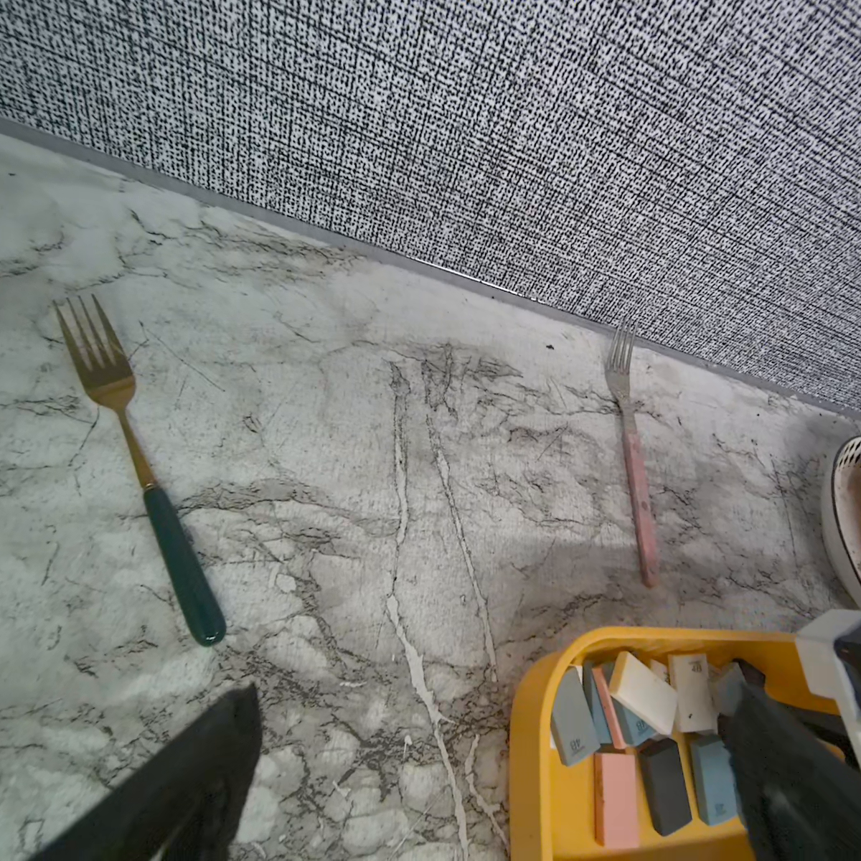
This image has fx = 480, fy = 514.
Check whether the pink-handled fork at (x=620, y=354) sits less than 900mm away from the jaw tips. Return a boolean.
true
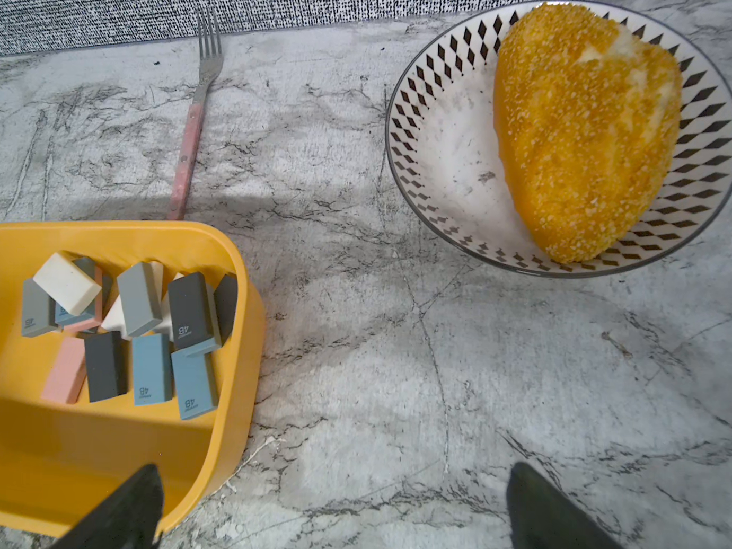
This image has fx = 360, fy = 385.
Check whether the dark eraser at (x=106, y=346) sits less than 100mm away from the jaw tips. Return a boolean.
false
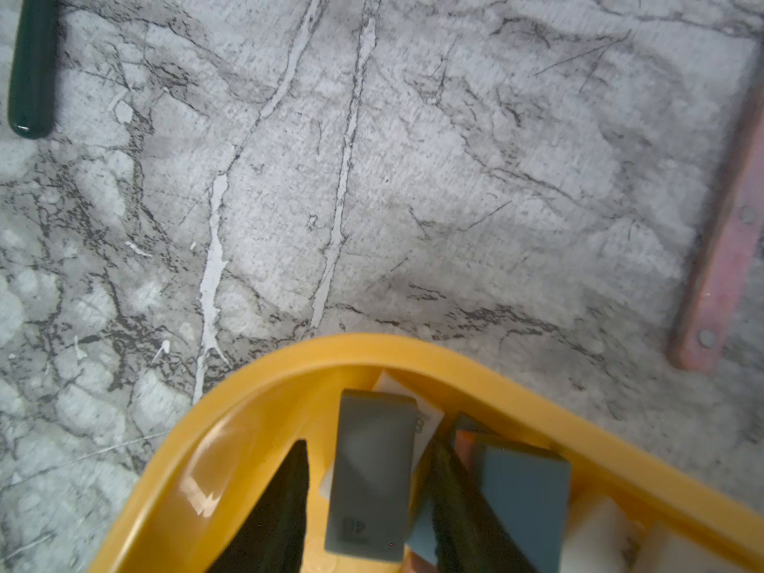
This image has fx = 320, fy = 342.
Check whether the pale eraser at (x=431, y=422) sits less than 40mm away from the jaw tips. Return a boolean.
true
